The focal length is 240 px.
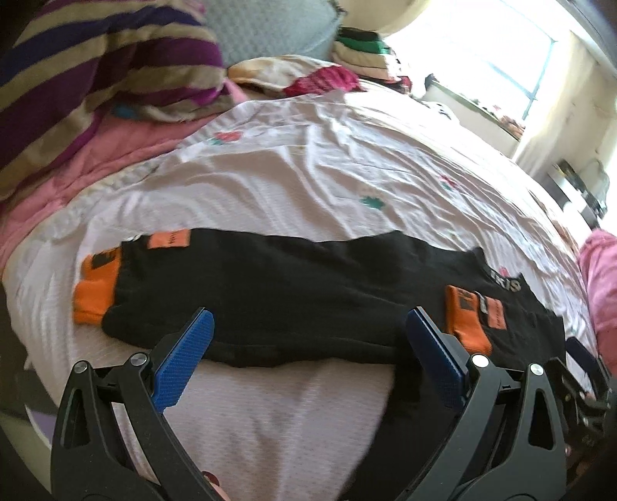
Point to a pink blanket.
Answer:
[600, 278]

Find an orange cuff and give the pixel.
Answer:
(95, 291)

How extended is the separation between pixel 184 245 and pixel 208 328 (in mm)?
123

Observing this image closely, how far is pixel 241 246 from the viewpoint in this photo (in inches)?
8.86

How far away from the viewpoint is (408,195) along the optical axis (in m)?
0.383

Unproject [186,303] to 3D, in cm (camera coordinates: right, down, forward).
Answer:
(-9.7, 4.6, 16.9)

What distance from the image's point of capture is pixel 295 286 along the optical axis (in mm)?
210

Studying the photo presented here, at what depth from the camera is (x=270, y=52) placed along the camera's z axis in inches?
31.28

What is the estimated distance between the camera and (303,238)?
0.254 metres

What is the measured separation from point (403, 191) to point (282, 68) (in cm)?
63.1

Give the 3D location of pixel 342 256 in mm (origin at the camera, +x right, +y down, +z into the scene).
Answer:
(36, 11, 248)

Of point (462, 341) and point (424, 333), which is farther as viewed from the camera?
point (462, 341)

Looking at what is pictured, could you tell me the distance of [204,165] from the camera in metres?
0.293

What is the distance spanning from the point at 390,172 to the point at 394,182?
1.68 inches

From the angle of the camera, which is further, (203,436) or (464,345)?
(464,345)

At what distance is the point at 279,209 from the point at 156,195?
16.1cm

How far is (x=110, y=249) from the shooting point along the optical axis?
18.0 centimetres

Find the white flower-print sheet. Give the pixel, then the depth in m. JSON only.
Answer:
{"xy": [309, 185], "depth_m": 0.319}

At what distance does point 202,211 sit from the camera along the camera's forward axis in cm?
25.3
